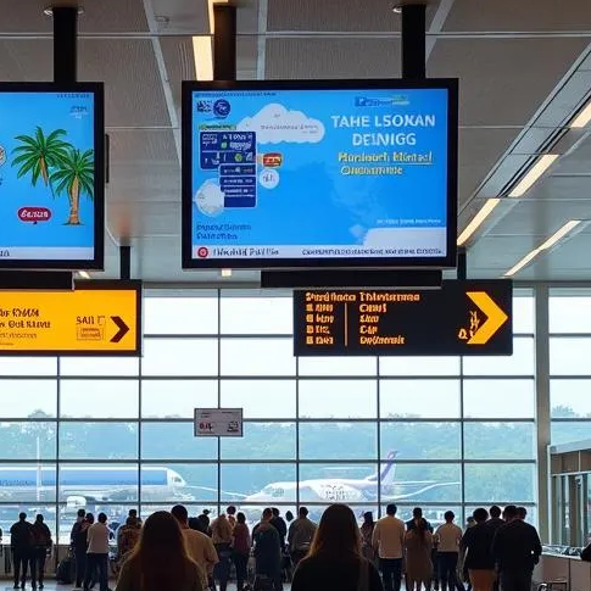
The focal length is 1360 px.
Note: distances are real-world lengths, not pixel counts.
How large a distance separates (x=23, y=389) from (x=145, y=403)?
2.71 metres

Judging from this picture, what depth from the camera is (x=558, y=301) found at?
2980 cm

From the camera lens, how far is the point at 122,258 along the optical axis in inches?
736

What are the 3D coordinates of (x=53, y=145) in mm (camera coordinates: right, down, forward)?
(-1444, -891, 8092)

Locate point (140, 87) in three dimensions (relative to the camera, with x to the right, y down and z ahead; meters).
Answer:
(-1.37, -1.84, 12.10)

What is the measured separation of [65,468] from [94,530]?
219 inches

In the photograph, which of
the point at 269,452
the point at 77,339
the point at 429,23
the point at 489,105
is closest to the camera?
the point at 429,23

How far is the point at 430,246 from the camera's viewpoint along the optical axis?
8254mm

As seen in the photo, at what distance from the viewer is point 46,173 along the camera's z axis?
8.09m

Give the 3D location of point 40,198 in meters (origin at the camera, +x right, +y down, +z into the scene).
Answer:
(-1.53, -0.58, 8.13)

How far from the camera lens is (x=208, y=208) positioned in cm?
828

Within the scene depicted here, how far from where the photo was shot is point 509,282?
1613 cm

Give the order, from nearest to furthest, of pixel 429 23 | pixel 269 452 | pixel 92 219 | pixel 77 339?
1. pixel 92 219
2. pixel 429 23
3. pixel 77 339
4. pixel 269 452

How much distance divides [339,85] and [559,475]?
2169 cm

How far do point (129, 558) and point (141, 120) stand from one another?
7.19 metres

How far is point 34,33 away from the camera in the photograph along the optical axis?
33.9ft

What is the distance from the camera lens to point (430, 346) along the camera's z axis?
15870 mm

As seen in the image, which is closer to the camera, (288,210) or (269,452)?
(288,210)

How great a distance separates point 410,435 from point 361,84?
2169 cm

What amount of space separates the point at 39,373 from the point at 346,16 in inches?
811

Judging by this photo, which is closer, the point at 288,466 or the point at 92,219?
the point at 92,219

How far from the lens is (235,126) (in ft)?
27.3

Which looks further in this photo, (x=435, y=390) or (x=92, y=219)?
(x=435, y=390)
